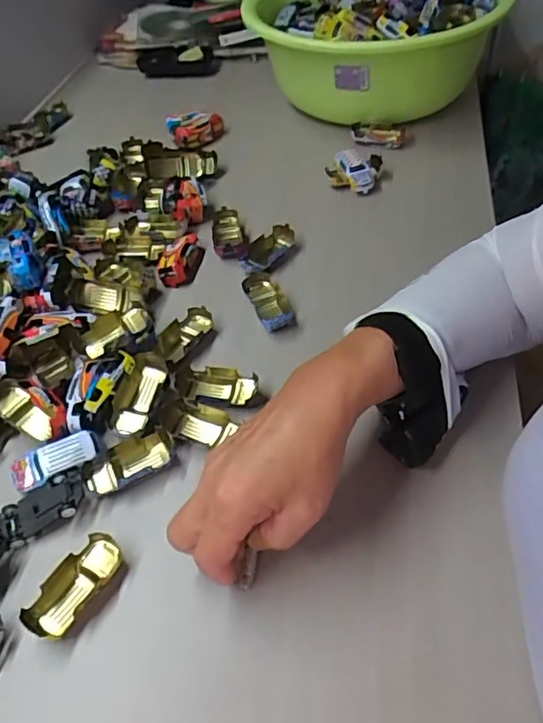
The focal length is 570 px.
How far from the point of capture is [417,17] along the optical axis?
0.664 metres

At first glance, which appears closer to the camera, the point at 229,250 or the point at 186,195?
the point at 229,250

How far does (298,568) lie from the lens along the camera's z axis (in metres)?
0.353

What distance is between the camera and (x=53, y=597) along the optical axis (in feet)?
1.173

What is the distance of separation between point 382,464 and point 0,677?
26.3 cm

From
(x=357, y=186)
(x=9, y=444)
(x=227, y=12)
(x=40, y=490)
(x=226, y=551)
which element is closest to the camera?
(x=226, y=551)

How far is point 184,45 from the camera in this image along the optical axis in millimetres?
910

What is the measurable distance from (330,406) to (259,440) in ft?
0.144

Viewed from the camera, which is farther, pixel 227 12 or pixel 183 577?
pixel 227 12

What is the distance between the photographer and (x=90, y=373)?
445mm

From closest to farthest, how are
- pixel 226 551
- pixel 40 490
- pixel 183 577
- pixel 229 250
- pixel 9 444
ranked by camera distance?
1. pixel 226 551
2. pixel 183 577
3. pixel 40 490
4. pixel 9 444
5. pixel 229 250

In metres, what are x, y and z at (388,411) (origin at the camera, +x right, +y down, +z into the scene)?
(0.080, 0.034, 0.384)

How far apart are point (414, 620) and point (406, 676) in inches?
1.15

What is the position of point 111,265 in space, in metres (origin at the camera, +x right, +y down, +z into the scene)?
(-0.157, -0.095, 0.560)

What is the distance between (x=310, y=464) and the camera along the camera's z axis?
0.306 m

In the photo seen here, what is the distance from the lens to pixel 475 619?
0.311m

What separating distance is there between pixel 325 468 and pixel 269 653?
0.114 metres

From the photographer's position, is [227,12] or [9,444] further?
[227,12]

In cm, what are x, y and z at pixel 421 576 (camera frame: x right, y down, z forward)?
(8.9, 12.8, 33.5)

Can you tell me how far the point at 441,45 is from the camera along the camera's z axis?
62.1 cm

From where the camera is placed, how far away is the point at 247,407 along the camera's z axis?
43.4cm

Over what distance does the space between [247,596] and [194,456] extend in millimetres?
115

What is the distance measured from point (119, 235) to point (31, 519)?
1.027 ft
